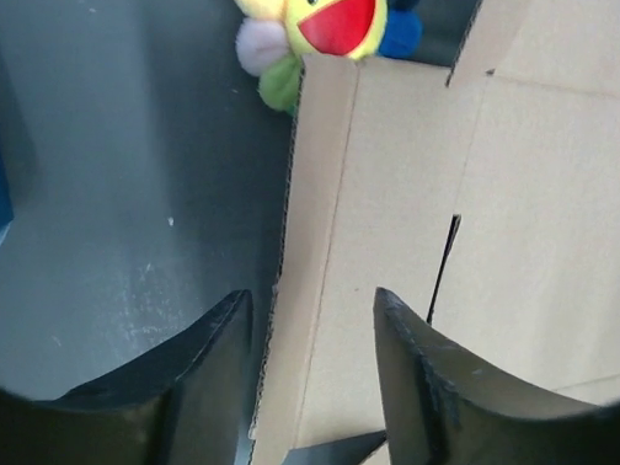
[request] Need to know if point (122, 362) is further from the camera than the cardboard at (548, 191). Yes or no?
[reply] No
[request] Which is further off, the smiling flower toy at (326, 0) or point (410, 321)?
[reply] The smiling flower toy at (326, 0)
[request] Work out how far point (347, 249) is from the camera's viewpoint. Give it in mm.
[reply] Roughly 200mm
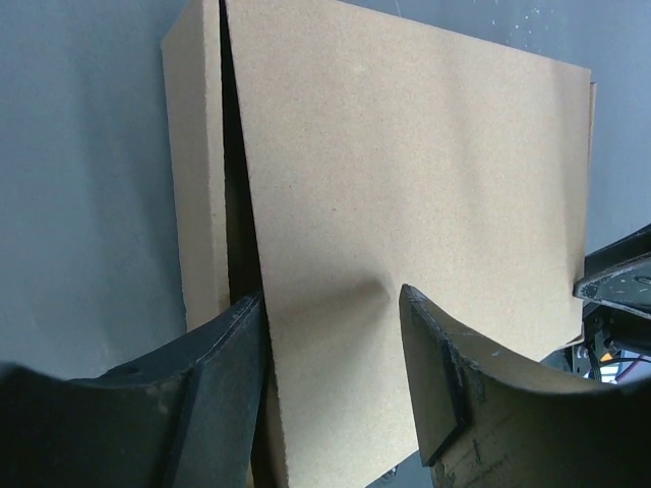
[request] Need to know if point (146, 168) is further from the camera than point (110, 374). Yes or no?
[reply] Yes
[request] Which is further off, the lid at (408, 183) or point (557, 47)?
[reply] Point (557, 47)
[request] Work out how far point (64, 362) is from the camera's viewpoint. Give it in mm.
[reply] Roughly 158mm
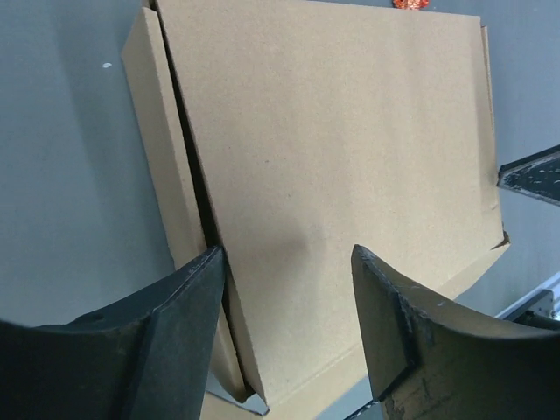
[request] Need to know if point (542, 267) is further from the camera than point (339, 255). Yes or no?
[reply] Yes
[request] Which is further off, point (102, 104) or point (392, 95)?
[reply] Point (392, 95)
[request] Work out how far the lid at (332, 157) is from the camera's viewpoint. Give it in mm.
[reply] Roughly 178mm
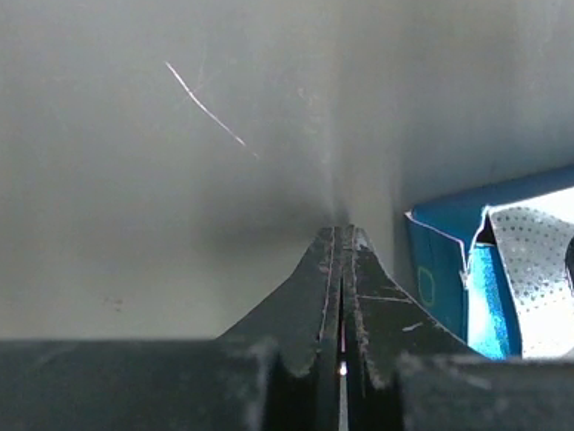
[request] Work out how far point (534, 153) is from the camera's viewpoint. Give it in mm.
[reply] Roughly 167mm
